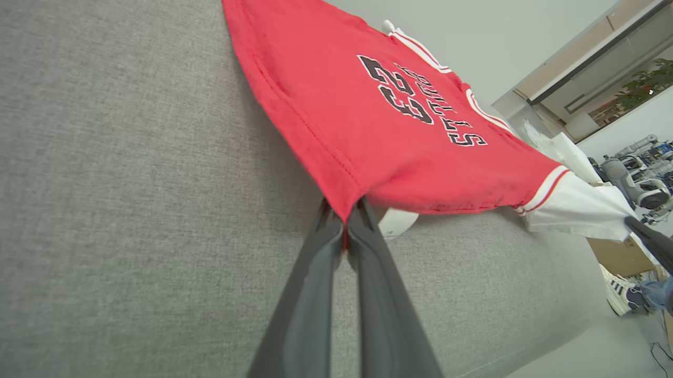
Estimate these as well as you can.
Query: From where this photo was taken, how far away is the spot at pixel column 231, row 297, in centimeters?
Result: 11.9
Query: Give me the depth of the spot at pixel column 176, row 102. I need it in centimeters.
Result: 14.3
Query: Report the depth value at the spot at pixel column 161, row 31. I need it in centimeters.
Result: 16.2
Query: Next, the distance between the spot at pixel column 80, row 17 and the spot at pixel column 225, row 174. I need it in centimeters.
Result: 12.5
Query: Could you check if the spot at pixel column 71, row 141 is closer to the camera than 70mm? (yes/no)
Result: No.
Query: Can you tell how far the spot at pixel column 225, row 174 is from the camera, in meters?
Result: 0.140
